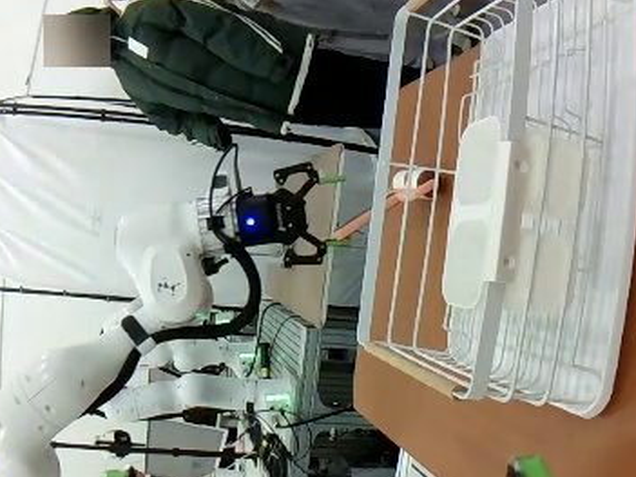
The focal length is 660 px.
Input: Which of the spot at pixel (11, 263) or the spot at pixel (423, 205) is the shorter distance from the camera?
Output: the spot at pixel (423, 205)
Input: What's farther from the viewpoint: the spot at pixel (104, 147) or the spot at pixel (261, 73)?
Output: the spot at pixel (104, 147)
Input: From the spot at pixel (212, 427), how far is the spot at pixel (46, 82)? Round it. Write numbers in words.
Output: one hundred eighty-two centimetres
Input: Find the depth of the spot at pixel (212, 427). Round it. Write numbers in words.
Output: two hundred sixty-three centimetres
